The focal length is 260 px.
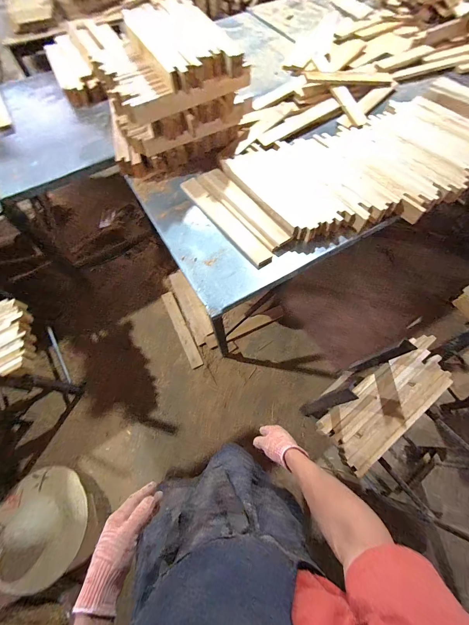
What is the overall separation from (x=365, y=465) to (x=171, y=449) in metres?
0.88

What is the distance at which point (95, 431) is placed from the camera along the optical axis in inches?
52.56

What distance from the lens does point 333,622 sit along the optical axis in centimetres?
21.4

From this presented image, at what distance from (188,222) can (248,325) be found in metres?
0.68

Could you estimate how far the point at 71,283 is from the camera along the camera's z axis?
1.56 meters

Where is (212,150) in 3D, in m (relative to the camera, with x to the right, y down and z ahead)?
(-0.099, -0.747, 1.216)

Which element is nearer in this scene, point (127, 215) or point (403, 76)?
point (403, 76)

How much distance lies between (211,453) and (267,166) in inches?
53.48

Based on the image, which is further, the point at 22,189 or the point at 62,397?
the point at 62,397

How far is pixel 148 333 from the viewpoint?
1527mm

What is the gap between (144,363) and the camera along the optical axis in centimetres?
147.1

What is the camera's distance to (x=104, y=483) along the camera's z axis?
1.26 metres

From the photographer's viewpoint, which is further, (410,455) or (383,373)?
(410,455)

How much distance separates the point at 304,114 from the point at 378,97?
399 millimetres

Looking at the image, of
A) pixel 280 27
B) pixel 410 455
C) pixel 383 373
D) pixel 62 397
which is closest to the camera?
pixel 383 373

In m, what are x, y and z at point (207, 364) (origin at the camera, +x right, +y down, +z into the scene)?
(-0.149, 0.291, 1.459)

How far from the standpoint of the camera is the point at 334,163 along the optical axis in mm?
1119

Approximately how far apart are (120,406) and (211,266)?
937mm

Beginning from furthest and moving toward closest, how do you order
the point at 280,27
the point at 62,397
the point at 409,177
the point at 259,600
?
the point at 280,27
the point at 62,397
the point at 409,177
the point at 259,600

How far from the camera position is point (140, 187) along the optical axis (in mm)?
1138

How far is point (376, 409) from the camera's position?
899 mm

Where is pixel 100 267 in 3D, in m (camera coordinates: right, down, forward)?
(-0.837, -0.283, 1.652)

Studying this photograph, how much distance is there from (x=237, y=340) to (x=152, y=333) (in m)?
0.49
